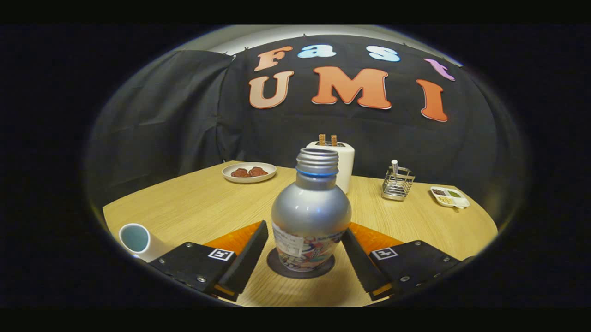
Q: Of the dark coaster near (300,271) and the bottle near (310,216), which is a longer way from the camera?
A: the dark coaster
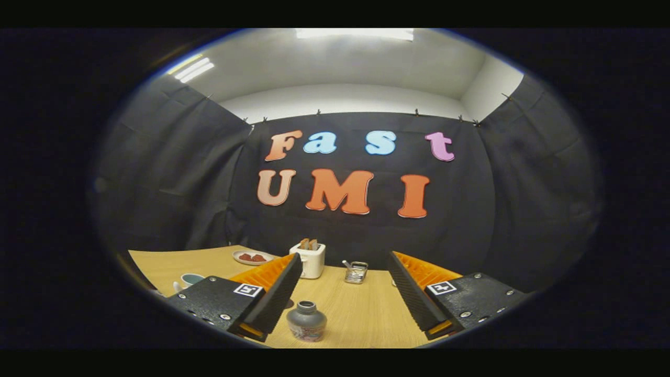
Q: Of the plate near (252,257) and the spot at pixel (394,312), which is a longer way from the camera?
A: the plate near (252,257)
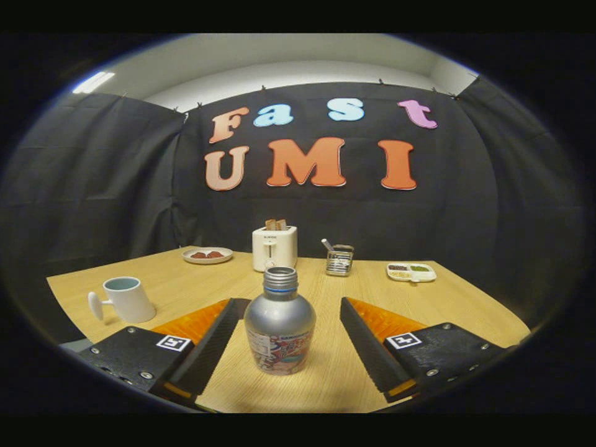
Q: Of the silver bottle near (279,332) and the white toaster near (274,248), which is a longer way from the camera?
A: the white toaster
